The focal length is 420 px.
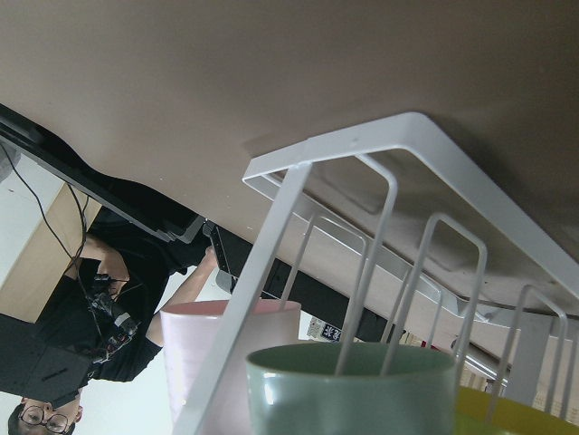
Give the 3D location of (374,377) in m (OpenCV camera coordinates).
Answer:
(0.026, 0.049, 0.131)

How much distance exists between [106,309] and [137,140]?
3.622ft

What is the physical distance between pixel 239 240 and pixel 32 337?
67.5 centimetres

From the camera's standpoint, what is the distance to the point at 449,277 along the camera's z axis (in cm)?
31.0

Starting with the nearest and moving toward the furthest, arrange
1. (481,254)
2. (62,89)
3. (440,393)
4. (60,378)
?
(440,393) → (481,254) → (62,89) → (60,378)

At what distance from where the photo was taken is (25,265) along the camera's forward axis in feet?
3.02

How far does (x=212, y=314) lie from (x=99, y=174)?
13.54 inches

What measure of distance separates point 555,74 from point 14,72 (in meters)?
0.32

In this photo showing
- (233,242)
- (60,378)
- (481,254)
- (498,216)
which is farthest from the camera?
(60,378)

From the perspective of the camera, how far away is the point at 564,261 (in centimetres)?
19.0

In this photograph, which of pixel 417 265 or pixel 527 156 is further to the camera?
pixel 417 265

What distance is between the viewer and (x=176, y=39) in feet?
0.54

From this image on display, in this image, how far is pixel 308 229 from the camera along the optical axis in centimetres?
24.5

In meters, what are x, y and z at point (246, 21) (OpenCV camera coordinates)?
(-0.014, -0.064, 0.137)

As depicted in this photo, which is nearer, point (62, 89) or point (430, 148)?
point (430, 148)

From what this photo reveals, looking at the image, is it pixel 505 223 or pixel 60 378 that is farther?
pixel 60 378

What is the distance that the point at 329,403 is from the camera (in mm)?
132

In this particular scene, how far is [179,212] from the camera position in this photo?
531 millimetres

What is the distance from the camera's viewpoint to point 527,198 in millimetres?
164

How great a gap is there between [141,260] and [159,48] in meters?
1.43

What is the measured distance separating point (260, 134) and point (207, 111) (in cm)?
2.9

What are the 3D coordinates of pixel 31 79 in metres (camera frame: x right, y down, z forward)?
(-0.177, -0.096, 0.286)

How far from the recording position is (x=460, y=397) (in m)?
0.21
